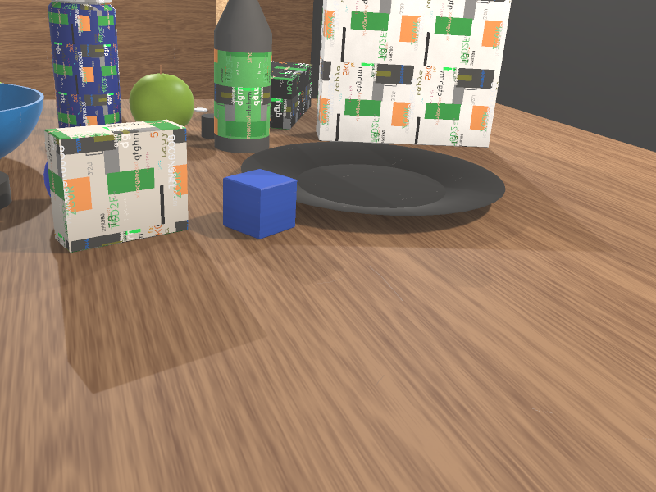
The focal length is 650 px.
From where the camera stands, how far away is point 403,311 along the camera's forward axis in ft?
1.238

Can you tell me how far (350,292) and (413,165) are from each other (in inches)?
11.62

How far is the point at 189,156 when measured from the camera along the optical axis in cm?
66.8

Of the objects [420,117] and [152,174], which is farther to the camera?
[420,117]

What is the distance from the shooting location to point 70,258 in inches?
16.40

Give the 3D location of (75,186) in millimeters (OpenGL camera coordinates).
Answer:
(-159, 38, -412)

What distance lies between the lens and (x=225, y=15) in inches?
25.82

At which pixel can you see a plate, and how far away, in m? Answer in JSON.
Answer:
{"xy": [380, 178], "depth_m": 0.620}

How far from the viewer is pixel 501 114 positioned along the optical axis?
3.333 feet

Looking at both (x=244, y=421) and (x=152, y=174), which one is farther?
(x=152, y=174)

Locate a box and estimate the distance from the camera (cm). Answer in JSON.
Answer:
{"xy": [117, 182], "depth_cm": 42.9}

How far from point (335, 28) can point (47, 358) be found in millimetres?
527

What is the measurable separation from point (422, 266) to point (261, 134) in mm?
319

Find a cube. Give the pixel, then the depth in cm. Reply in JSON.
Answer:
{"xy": [259, 202], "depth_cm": 45.6}

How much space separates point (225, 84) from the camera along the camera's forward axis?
0.669 m

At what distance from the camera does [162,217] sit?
45.9 cm

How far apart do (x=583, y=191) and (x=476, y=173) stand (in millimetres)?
110

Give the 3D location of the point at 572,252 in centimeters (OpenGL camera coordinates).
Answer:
(18.1, -0.5, -48.1)

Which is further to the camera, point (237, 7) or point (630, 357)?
point (237, 7)

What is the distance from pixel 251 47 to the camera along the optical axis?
65.5 cm
